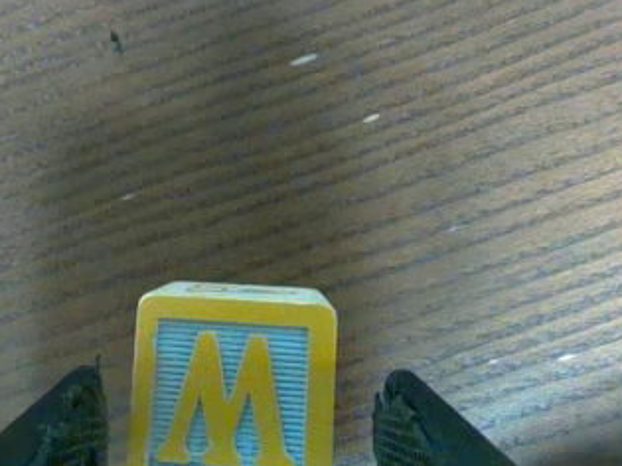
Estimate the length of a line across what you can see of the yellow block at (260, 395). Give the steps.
Physical span ≈ 2.8 cm
Edges: (132, 389), (333, 399)
Span in pixels = √((333 - 132)² + (399 - 389)²) = 201 px
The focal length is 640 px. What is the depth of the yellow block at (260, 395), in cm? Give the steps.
Distance = focal length · physical span / span in pixels = 640 · 2.8 / 201 = 8.9 cm
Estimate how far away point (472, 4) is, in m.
0.13
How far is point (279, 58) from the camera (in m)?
0.13
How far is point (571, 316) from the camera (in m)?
0.12
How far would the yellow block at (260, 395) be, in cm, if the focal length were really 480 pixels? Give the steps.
Distance = focal length · physical span / span in pixels = 480 · 2.8 / 201 = 6.7 cm
